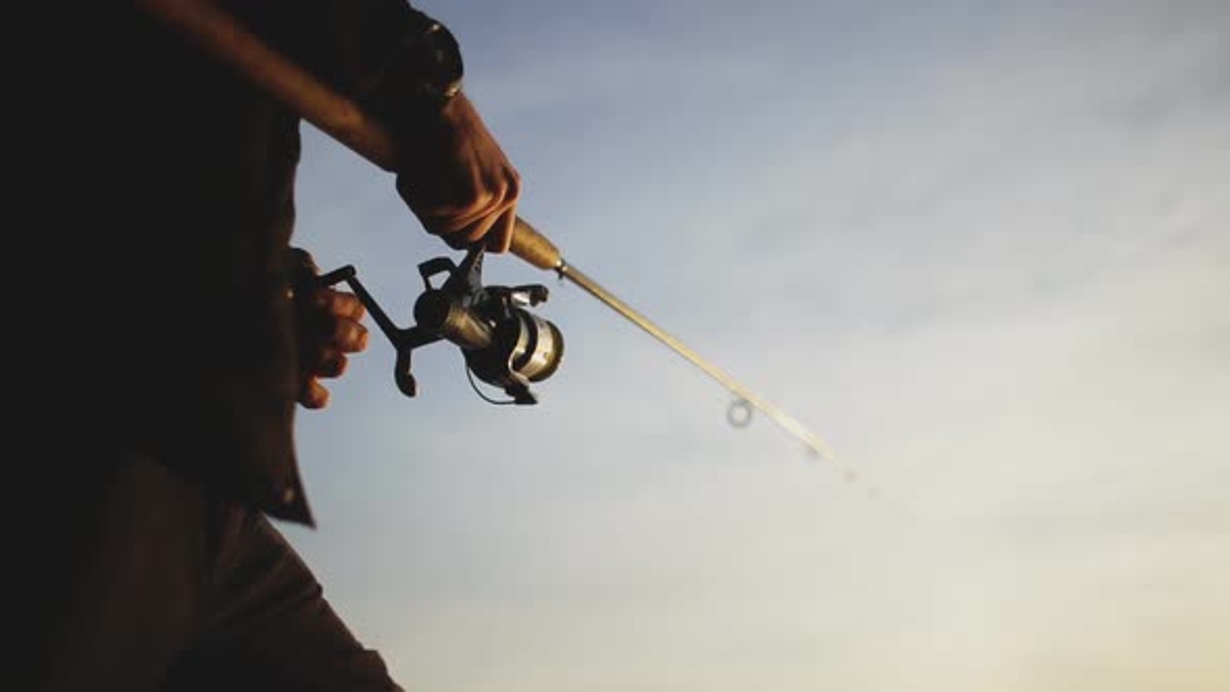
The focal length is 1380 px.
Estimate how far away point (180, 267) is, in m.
0.547
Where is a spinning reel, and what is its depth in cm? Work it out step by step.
Pixel: (472, 326)
Endpoints: (322, 276), (561, 359)
Span in the image = sqrt((561 - 322)^2 + (359 - 276)^2) = 253 px
Real span: about 16.0 cm
Depth = focal length * real span / span in the image = 1380 * 16.0 / 253 = 87.3 cm
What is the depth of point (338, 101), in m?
0.664
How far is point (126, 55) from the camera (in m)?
0.563
